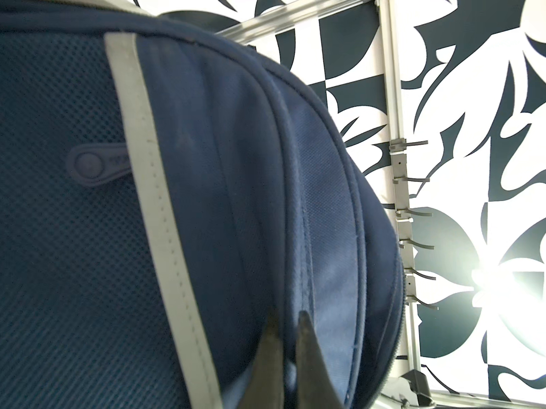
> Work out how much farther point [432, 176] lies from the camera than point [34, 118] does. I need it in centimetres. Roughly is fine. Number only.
46
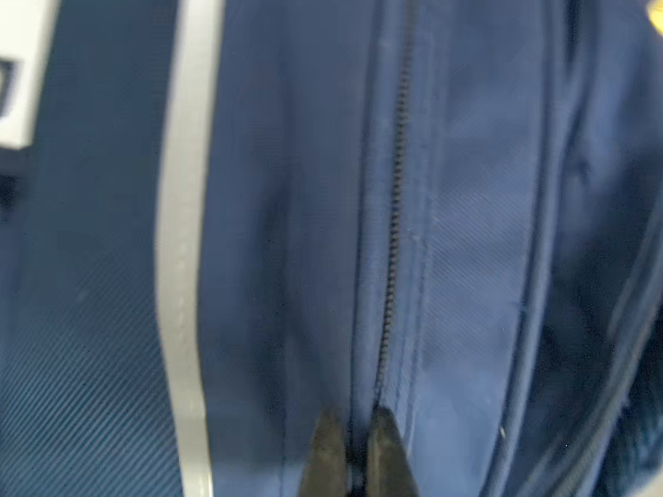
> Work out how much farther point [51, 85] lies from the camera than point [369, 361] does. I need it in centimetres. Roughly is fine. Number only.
4
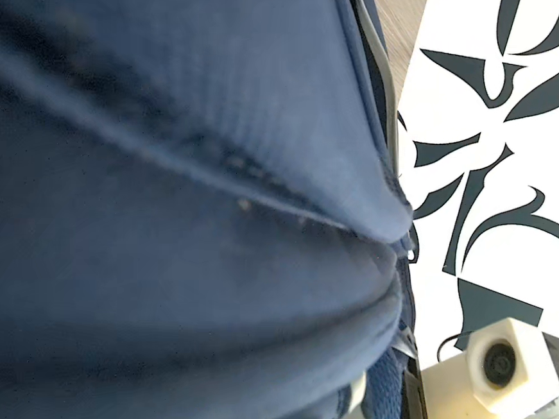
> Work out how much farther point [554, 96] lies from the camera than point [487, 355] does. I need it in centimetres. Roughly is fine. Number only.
46
